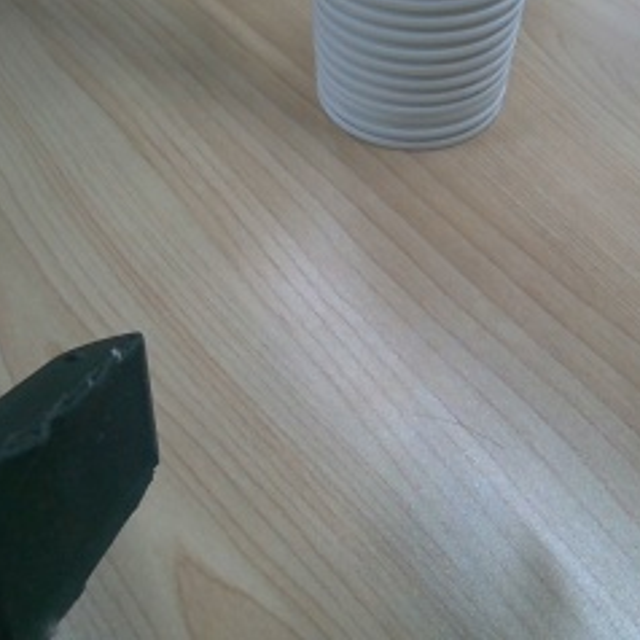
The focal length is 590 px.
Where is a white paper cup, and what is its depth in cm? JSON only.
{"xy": [412, 49], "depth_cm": 17.7}
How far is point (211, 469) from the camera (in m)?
0.15
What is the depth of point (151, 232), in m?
0.19
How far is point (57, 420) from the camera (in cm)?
6.6
